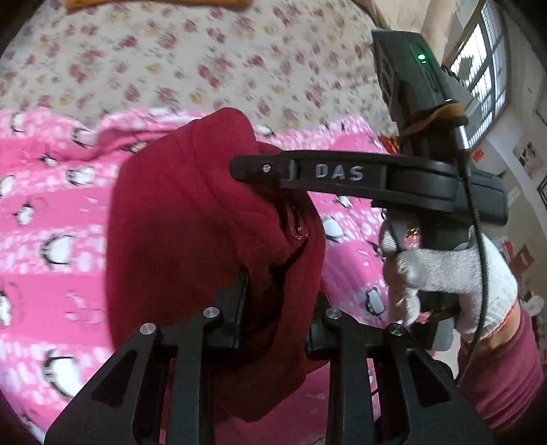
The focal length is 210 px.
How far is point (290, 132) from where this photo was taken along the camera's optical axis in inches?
16.51

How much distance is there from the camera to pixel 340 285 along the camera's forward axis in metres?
0.258

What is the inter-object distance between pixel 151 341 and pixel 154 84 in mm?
381

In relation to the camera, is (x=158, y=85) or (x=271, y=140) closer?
(x=158, y=85)

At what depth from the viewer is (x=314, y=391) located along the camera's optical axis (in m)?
0.160

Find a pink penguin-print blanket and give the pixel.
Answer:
[51, 219]

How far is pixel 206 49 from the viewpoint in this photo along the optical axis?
0.275 metres

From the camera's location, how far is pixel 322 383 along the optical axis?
6.56 inches

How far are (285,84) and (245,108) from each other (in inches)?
4.60

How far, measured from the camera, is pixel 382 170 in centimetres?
6.5

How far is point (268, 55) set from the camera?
0.334 metres

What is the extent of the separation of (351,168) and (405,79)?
59 millimetres

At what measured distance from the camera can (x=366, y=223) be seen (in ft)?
1.208

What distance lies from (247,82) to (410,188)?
403 mm

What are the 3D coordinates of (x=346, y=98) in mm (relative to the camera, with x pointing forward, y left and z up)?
(491, -213, 354)

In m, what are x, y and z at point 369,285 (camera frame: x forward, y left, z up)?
(0.275, -0.144, -0.090)

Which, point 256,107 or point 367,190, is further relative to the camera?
point 256,107
